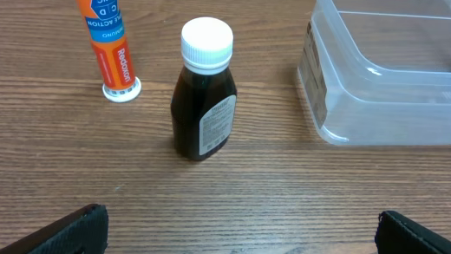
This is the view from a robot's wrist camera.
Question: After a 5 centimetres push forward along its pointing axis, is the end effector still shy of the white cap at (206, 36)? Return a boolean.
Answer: true

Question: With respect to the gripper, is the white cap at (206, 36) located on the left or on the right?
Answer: left

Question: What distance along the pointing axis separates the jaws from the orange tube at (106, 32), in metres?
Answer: 0.141

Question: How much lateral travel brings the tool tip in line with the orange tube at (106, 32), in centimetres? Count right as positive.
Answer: -9.9

